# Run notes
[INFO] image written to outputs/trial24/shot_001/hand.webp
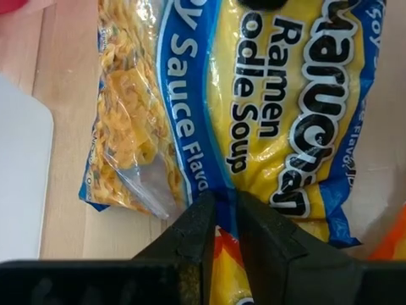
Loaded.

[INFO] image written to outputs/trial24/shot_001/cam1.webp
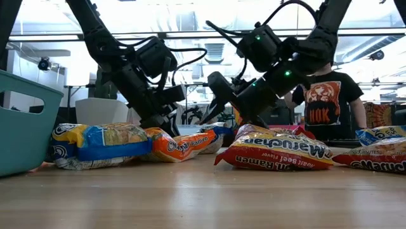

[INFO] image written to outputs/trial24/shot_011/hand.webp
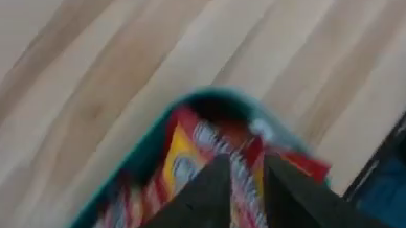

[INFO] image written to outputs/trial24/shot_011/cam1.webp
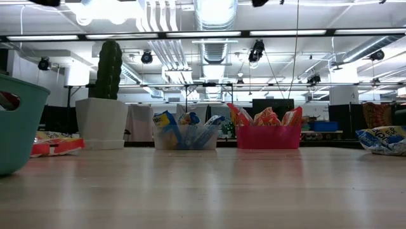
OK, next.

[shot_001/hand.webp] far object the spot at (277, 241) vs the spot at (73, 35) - the spot at (73, 35)
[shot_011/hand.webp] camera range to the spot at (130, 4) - 0.28 m
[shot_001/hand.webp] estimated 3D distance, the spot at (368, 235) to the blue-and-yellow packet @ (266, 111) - 0.06 m
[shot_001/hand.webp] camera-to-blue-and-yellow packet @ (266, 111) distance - 0.09 m
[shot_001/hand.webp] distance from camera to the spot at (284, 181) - 0.09 m
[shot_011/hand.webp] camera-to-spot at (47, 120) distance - 0.28 m
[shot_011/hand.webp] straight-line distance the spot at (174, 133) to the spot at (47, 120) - 0.11 m
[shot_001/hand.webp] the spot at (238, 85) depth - 0.08 m
